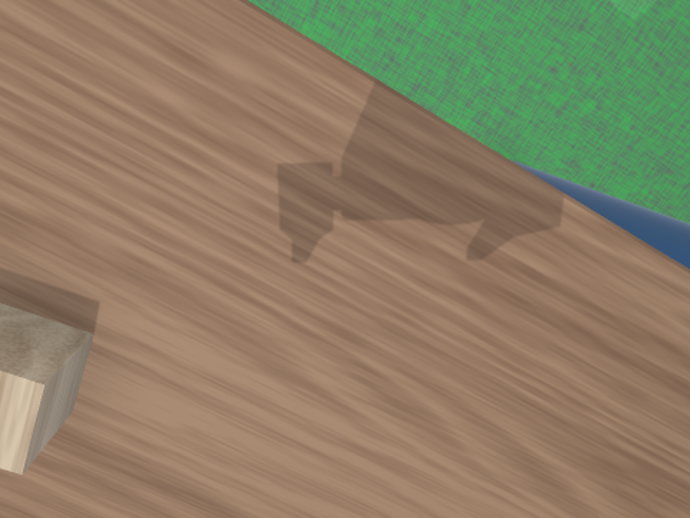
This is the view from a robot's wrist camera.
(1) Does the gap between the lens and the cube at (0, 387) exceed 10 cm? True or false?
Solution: true
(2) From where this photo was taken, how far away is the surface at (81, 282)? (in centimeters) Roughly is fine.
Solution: 26 cm
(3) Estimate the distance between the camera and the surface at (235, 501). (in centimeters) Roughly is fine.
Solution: 30 cm
